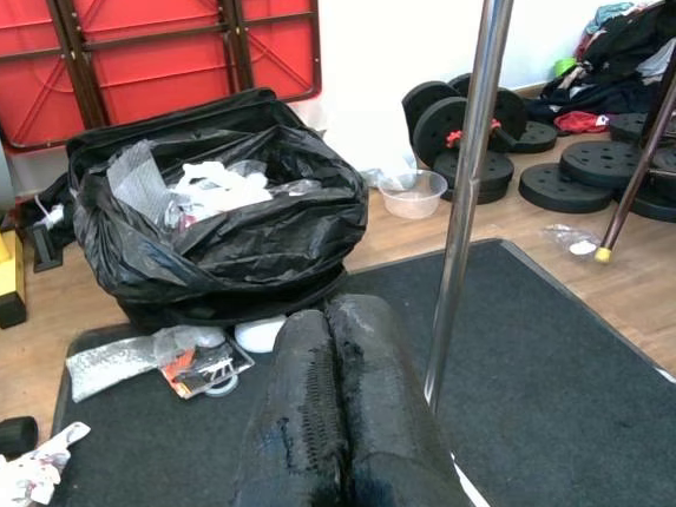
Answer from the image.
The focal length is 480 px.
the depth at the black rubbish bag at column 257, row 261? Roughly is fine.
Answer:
~0.82m
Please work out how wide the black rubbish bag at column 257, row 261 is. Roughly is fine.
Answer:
~0.49m
